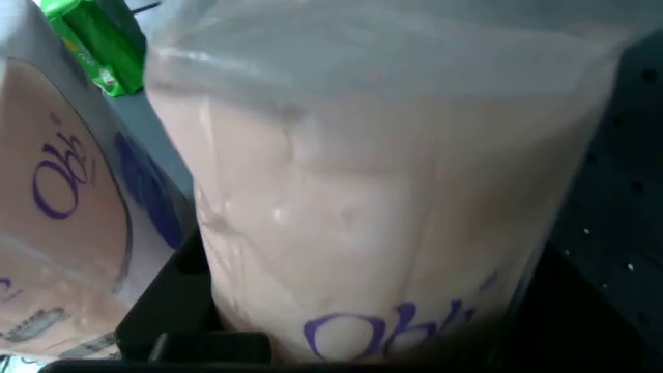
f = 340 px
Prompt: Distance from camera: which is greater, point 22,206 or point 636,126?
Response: It would be point 636,126.

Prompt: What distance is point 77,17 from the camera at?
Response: I'd estimate 36.7 centimeters.

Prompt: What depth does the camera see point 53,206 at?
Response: Close to 12.3 centimeters.

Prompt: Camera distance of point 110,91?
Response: The depth is 43.1 centimeters.

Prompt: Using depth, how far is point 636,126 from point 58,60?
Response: Roughly 26.8 centimeters in a straight line.

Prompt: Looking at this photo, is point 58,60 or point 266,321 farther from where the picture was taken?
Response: Point 58,60 is further.

